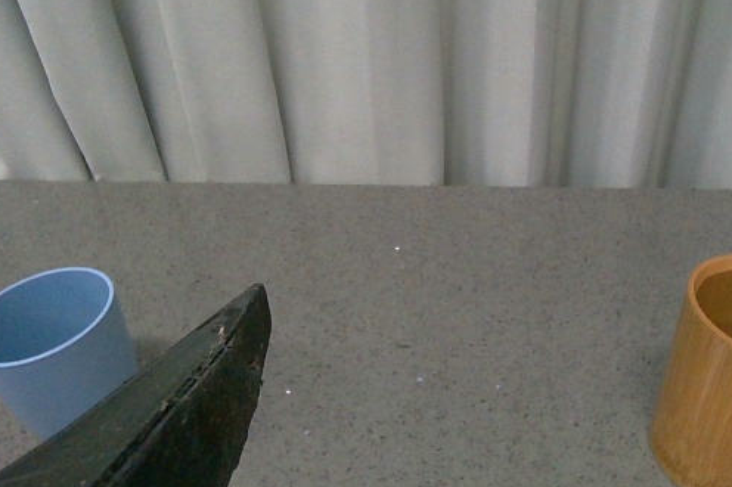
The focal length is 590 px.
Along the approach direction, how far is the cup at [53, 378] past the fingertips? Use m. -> 0.146 m
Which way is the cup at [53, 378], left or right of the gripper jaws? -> left
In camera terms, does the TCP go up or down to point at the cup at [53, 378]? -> down
